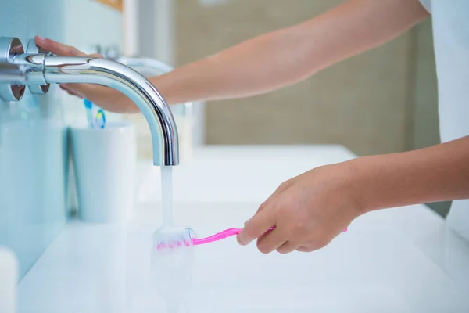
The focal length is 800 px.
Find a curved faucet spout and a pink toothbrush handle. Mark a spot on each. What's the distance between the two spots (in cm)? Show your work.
Curved faucet spout: pixel (121, 84), depth ~ 65.7 cm
Pink toothbrush handle: pixel (222, 236), depth ~ 71.3 cm
Difference across the image ~ 15.4 cm
Depth difference = 71.3 - 65.7 = 5.6 cm
Total distance = sqrt(difference across the image**2 + depth difference**2) = sqrt(15.4**2 + 5.6**2) = 16.4 cm
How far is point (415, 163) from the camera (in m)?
0.627
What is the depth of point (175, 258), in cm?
70.3
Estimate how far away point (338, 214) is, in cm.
64.5
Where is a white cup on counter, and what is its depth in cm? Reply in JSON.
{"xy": [105, 171], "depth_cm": 86.6}
